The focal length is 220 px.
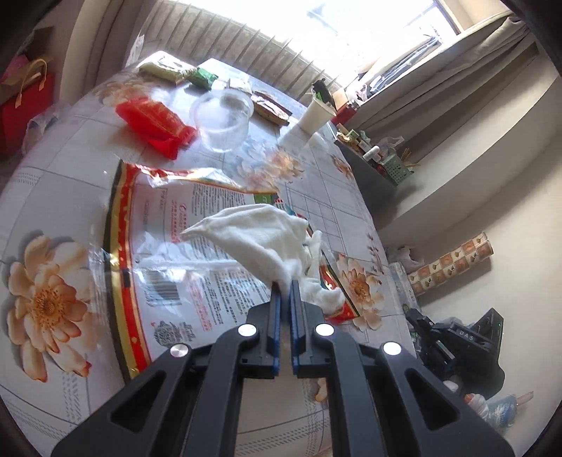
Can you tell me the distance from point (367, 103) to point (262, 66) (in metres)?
1.228

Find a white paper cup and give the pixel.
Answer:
[316, 116]

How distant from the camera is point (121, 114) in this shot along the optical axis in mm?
170

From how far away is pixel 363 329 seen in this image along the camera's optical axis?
0.833 feet

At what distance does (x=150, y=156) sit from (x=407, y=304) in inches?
62.15

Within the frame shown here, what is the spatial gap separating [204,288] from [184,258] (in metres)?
0.031

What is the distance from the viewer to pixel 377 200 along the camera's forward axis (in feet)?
4.163

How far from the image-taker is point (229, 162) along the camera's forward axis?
0.895 ft

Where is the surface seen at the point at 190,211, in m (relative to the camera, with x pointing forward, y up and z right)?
(0.189, 0.023, -0.085)

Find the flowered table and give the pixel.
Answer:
[45,182]

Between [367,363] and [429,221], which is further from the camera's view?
[429,221]

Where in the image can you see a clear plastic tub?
(221, 119)

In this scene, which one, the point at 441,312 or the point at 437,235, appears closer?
the point at 441,312

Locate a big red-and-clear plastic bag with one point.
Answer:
(182, 253)

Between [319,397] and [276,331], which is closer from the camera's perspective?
[276,331]

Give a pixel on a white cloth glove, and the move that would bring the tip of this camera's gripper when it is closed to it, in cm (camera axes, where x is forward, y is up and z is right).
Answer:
(260, 232), offset (0.7, 3.7, -1.3)

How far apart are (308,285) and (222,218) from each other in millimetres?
72

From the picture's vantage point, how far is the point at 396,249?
5.077ft

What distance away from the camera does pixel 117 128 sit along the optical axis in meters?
0.182

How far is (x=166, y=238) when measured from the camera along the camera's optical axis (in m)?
0.165

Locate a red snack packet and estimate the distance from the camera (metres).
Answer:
(154,123), 0.192 metres

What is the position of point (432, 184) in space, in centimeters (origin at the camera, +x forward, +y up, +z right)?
(109.7, 33.2, 95.9)

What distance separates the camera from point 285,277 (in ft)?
0.386
